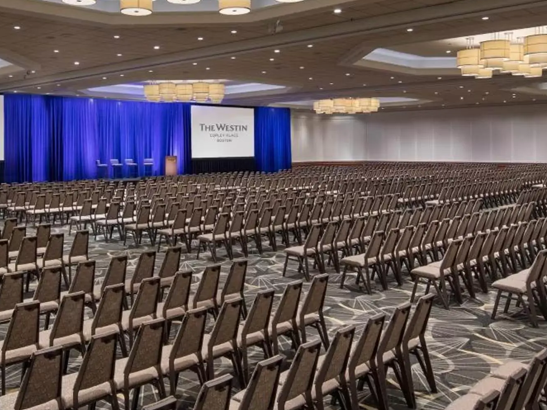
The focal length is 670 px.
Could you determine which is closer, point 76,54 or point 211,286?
point 211,286

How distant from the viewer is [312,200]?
1488cm

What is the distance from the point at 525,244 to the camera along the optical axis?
430 inches

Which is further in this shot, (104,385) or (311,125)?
(311,125)

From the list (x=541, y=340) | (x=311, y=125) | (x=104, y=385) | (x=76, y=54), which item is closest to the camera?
(x=104, y=385)

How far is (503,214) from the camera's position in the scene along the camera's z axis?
41.0 feet

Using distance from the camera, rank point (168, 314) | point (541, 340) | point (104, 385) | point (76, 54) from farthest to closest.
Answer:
point (76, 54)
point (541, 340)
point (168, 314)
point (104, 385)

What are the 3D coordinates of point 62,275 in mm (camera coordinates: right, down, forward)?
(-2669, 885, 8164)

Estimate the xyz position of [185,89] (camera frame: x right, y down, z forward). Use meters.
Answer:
(-2.93, -3.77, 22.02)

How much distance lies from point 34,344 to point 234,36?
1056 centimetres

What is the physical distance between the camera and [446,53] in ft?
66.4

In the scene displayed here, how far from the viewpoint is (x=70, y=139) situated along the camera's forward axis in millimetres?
28331

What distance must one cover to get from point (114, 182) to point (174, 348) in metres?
21.4

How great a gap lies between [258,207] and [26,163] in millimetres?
16251

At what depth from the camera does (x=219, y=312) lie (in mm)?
5237

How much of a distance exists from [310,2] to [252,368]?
7342mm

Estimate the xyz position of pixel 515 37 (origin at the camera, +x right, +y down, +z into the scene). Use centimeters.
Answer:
(574, -399, 1708)

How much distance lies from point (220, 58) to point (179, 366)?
42.2 ft

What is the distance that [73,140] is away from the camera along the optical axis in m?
28.5

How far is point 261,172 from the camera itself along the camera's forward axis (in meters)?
36.2

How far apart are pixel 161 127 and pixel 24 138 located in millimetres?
7706

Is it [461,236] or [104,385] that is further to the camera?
[461,236]

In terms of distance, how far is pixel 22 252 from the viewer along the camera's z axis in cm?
813
